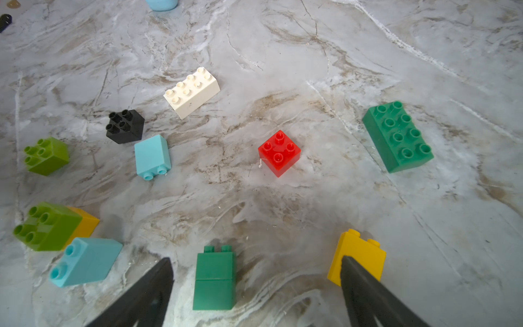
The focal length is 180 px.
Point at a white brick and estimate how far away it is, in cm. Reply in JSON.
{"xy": [193, 92], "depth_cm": 23.0}
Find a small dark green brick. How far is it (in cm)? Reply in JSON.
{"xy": [214, 279], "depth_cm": 15.1}
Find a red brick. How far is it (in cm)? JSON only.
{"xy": [278, 153], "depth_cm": 17.9}
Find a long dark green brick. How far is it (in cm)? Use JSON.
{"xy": [398, 136], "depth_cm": 17.4}
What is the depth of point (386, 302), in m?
0.065
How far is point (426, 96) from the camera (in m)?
0.211
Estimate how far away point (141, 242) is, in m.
0.185
